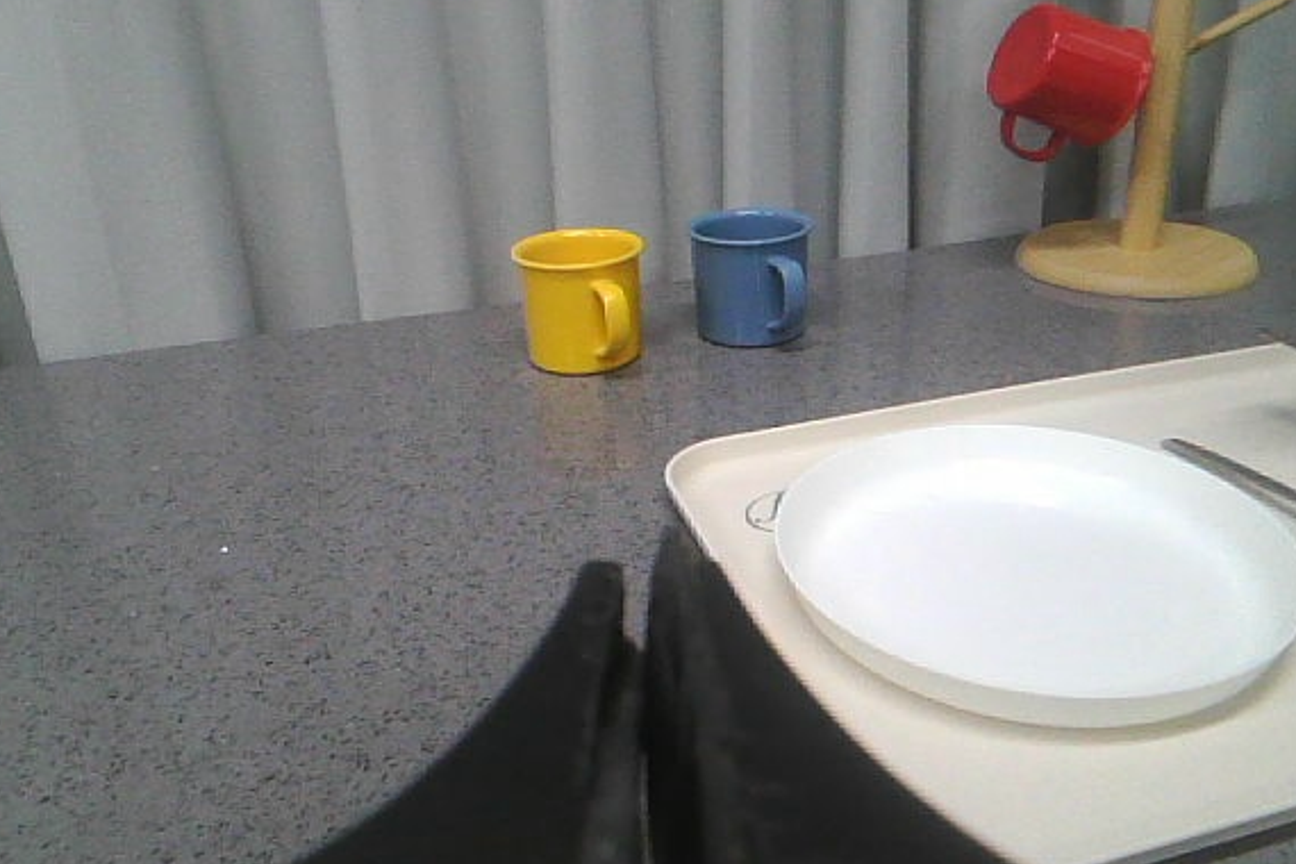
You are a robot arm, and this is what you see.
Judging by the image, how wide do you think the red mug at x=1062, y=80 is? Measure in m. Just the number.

0.10

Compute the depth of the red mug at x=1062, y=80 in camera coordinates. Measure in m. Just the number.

0.67

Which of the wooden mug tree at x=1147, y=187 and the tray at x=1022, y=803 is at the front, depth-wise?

tray

